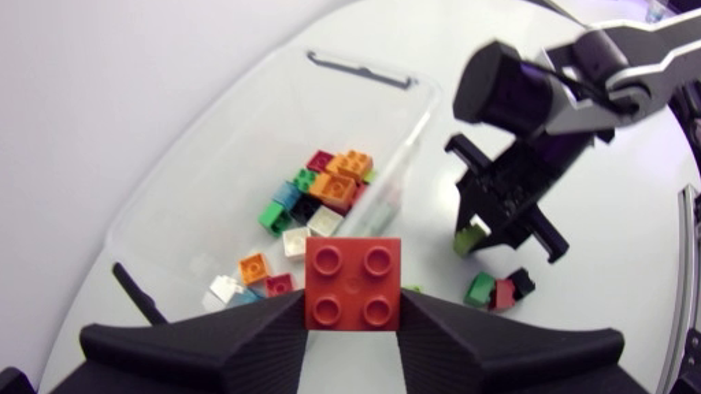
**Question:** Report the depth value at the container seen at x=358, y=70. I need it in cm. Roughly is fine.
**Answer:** 28

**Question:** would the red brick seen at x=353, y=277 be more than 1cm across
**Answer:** Yes.

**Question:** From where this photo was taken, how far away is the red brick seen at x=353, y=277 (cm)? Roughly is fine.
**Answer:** 10

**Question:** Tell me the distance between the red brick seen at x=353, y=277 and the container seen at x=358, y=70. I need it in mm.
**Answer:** 243

